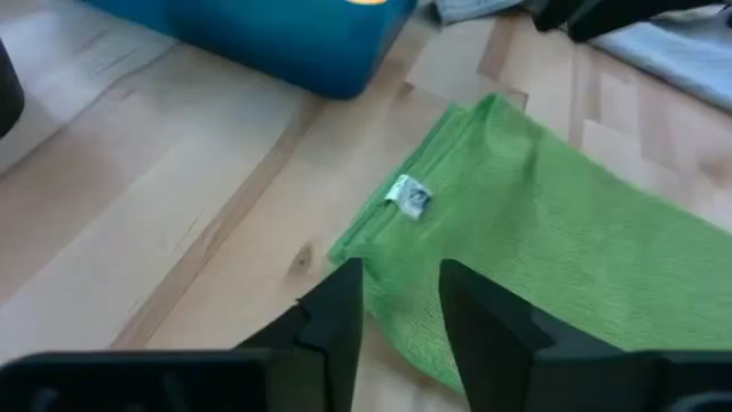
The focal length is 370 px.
Does the left half of the photo contain more or less of the lime green towel at (609,256) than the right half?
=> Less.
The lime green towel at (609,256) would linger in the frame longest under a pan in which direction, left or right?
=> Right.
